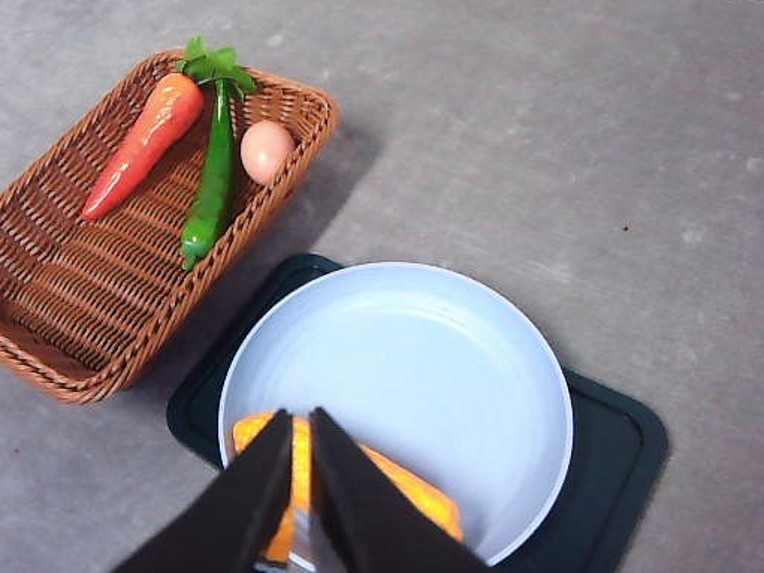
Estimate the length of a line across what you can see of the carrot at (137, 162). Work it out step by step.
Actual size ~ 12.9 cm
Edges: (105, 214), (191, 79)
Apparent size = sqrt((191 - 105)**2 + (214 - 79)**2) = 160 px
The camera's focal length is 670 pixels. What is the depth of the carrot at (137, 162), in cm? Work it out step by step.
Depth = focal length * actual size / apparent size = 670 * 12.9 / 160 = 54.0 cm
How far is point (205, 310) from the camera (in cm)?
48.9
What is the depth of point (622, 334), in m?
0.424
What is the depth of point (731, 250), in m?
0.446
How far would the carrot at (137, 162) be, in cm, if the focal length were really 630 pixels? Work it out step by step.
Depth = focal length * actual size / apparent size = 630 * 12.9 / 160 = 50.8 cm
